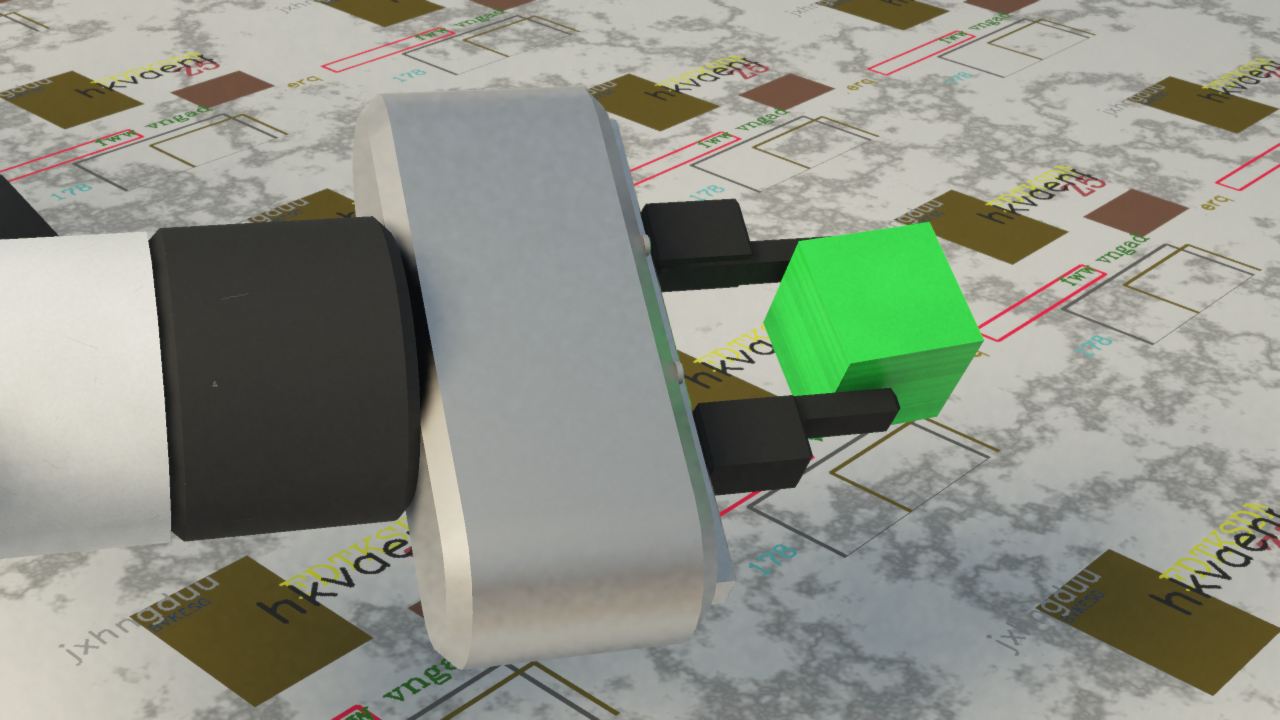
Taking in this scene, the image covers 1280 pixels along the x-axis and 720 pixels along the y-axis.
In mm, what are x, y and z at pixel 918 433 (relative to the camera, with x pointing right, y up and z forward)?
(99, -26, 696)

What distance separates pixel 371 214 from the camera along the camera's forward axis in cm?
44.7

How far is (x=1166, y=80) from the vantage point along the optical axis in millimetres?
1000

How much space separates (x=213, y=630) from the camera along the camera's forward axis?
1.932ft

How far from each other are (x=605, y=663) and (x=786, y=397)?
0.17m

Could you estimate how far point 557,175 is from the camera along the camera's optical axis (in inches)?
17.35

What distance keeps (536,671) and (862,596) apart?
107mm

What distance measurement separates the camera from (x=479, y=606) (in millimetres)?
388

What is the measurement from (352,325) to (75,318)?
54 millimetres

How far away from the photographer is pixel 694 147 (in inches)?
35.89

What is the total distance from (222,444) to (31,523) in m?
0.04

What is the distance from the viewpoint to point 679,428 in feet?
1.35

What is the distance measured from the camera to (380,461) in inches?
15.83

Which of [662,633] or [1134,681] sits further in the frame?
[1134,681]

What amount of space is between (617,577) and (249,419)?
80mm

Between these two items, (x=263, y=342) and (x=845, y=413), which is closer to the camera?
(x=263, y=342)

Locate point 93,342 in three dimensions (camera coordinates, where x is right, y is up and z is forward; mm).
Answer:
(-107, 3, 383)

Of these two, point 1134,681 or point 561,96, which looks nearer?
point 561,96

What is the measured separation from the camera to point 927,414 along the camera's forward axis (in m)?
0.47

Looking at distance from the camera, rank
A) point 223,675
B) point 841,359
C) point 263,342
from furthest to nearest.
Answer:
point 223,675 → point 841,359 → point 263,342

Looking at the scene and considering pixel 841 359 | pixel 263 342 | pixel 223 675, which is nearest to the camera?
pixel 263 342

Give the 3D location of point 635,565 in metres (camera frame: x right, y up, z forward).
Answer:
(-0.001, -0.041, 0.395)
